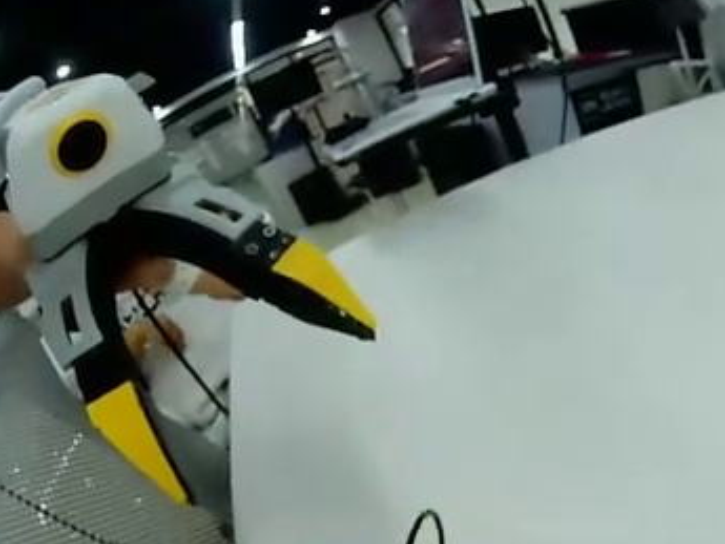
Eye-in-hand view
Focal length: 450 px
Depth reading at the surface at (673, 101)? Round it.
That's 162 centimeters.
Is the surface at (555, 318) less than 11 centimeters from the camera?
no
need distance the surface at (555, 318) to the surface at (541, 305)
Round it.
Straight line: 2 centimeters.
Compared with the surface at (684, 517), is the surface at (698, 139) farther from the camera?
yes
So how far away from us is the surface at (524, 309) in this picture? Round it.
I'd estimate 29 centimeters.
